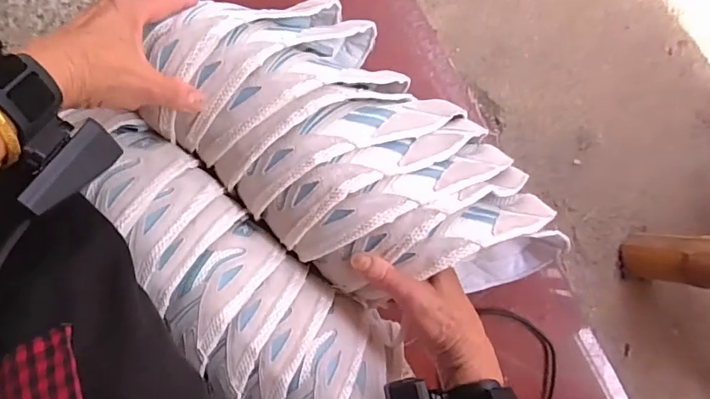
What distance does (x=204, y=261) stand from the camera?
1.266 feet

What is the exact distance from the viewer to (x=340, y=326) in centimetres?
42.7

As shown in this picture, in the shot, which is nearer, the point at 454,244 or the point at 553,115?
the point at 454,244

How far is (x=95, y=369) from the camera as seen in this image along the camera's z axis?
0.717ft

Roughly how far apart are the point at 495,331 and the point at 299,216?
332 millimetres

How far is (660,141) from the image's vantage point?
70.9 cm

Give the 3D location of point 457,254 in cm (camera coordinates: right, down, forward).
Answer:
(7.9, 4.4, 39.9)

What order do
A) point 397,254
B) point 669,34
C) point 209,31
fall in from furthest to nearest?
point 669,34 → point 397,254 → point 209,31

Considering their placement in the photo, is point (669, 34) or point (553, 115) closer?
point (553, 115)

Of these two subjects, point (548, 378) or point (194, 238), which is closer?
point (194, 238)

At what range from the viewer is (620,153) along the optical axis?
2.200 feet

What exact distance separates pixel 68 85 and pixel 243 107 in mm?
137

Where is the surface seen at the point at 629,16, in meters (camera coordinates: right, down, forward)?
(0.349, -0.237, 0.690)

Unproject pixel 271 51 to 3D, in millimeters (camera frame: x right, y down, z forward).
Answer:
(-68, -117, 371)

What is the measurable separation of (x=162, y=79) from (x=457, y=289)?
285 millimetres

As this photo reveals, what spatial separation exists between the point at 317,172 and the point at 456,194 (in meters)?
0.119

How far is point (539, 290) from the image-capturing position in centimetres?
61.3

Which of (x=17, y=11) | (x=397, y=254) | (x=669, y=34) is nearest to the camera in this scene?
(x=397, y=254)

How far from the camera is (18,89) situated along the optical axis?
22.3cm

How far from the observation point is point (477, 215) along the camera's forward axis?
1.428 feet

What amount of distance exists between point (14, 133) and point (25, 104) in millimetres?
16

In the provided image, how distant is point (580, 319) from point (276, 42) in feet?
1.655

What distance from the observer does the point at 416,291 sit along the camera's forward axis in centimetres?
38.5
